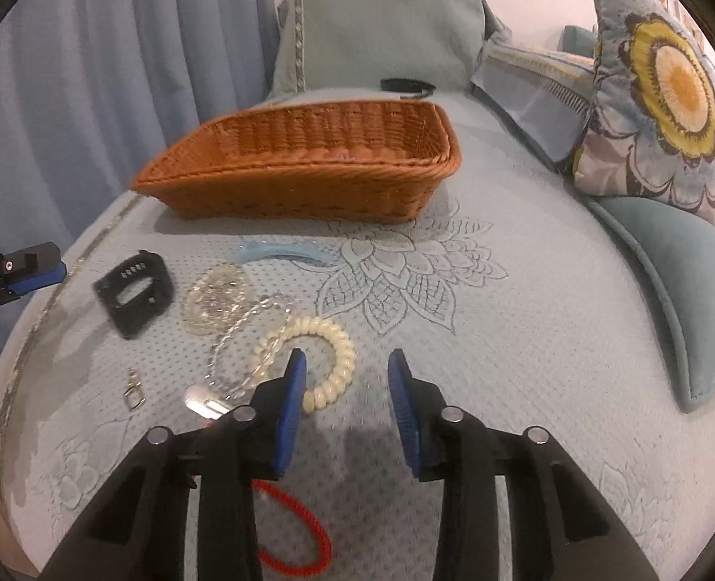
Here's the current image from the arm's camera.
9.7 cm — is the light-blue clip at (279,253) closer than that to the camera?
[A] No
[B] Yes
A
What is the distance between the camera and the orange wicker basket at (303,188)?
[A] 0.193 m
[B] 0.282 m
A
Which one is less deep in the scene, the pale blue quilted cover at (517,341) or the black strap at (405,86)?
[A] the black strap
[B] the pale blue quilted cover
B
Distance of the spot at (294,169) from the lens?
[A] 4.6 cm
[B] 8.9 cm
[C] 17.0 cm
C
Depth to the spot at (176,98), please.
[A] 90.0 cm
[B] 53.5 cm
B
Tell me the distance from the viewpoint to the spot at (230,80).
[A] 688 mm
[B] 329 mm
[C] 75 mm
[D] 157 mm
A
